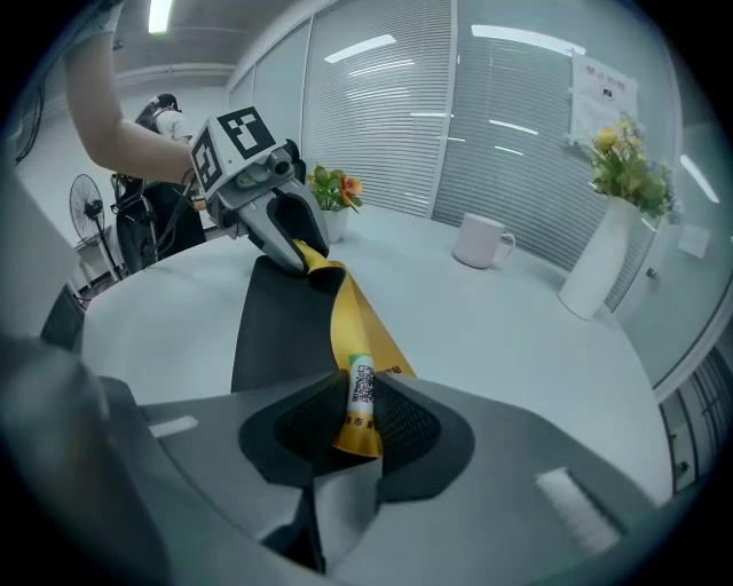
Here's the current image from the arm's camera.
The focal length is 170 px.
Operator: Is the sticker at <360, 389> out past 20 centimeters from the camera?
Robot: no
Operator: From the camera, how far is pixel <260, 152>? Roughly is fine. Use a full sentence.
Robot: Pixel <260, 152> has a depth from the camera of 13 centimeters.
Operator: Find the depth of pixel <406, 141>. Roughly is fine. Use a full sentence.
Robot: From the viewpoint of this photo, pixel <406, 141> is 69 centimeters away.
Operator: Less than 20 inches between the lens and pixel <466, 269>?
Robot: yes
